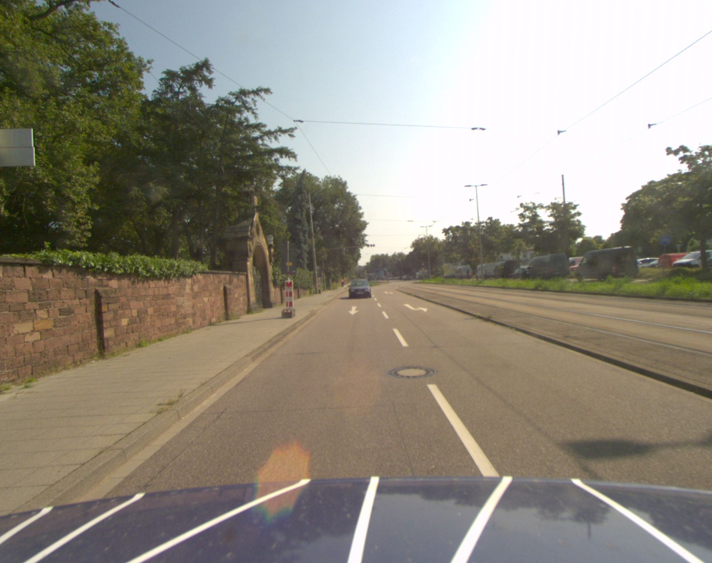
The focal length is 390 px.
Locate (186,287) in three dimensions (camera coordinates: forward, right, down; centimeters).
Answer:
(1239, -517, 18)

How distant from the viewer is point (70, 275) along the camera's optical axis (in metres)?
7.66

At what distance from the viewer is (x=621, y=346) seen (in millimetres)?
7350

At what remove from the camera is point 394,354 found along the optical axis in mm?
8244

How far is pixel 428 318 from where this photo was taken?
48.1 ft

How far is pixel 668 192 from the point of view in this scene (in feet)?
88.9

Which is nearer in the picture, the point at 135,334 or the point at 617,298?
the point at 135,334

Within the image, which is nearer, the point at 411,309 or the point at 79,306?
the point at 79,306

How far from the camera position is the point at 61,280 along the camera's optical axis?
742 cm

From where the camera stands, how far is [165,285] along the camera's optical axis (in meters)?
11.1

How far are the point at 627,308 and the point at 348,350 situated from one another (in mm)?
10090

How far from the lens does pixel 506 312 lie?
14.3 meters

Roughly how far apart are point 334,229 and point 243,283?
44.7m

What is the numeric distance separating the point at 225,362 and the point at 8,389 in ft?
10.3

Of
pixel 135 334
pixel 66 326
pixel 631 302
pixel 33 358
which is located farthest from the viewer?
pixel 631 302

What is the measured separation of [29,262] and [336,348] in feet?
20.1

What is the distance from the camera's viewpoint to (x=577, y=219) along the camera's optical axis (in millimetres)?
40125

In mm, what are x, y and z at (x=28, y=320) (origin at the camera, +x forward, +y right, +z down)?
(6684, -5316, 640)

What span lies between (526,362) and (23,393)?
27.2 feet

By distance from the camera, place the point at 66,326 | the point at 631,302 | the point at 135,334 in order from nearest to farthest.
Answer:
1. the point at 66,326
2. the point at 135,334
3. the point at 631,302

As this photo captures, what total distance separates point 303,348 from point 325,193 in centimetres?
4850

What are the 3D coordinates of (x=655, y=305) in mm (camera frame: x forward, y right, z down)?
(12738, 10165, 828)

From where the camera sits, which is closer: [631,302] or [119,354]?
[119,354]
